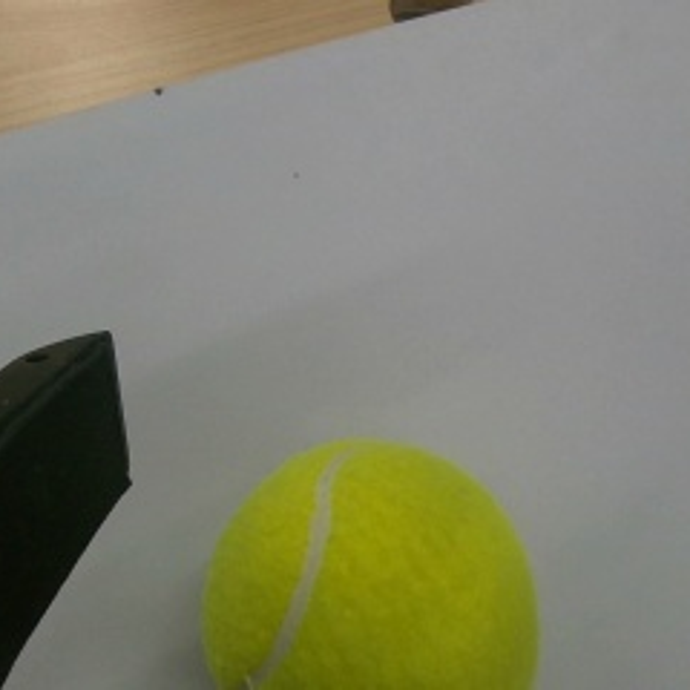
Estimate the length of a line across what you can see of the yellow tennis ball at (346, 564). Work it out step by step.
Real span ≈ 5.9 cm
Opposite edges: (211, 564), (527, 564)
Apparent span = 527 - 211 = 316 px
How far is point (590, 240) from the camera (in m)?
0.230
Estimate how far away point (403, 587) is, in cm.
9.9
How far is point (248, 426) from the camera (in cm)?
17.4
